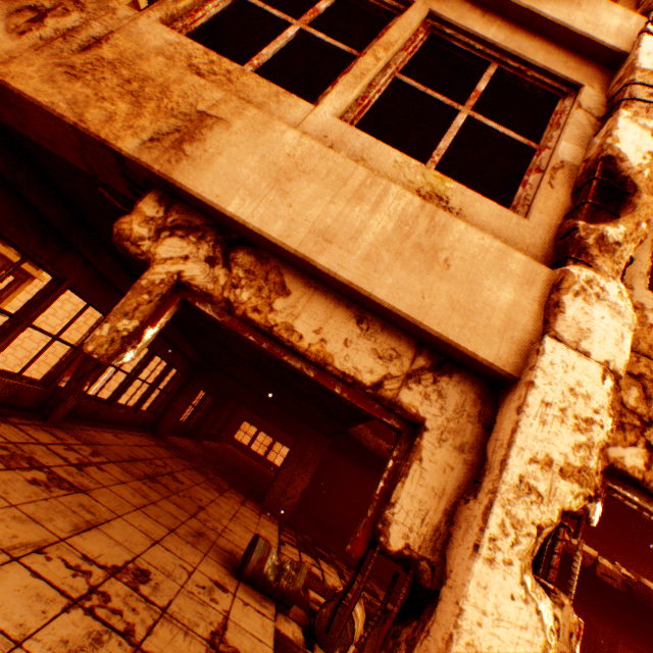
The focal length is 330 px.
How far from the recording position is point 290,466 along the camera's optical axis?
10305mm

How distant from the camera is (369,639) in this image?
1.43 m

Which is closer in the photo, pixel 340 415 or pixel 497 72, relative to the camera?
pixel 497 72

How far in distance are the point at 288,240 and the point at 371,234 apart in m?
0.42

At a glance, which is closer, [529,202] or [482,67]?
[529,202]

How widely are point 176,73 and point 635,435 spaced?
3.09 metres

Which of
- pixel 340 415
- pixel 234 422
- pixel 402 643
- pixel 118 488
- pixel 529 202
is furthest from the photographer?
pixel 234 422

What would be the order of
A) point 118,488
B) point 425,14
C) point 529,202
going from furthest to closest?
1. point 118,488
2. point 425,14
3. point 529,202

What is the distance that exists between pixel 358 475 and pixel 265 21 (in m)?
15.5

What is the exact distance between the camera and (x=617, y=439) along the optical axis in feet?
5.16

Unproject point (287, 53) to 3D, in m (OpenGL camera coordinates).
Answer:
(-0.51, 3.51, -4.20)

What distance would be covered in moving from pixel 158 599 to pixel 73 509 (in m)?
1.40

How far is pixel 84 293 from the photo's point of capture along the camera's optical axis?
5.12 meters

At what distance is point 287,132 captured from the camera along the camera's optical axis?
1.81 metres

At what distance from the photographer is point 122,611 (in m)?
2.54

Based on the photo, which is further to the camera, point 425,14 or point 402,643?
point 425,14

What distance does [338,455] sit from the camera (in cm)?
1470

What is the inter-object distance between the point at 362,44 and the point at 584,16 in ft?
6.81

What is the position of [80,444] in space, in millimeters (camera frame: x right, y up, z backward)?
(-4101, -1961, -5434)

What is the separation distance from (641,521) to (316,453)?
1117cm

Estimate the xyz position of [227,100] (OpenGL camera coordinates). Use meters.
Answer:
(-0.56, 1.27, -1.84)

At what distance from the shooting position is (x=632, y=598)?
5965 mm

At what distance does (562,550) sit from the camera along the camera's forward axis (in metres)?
6.13
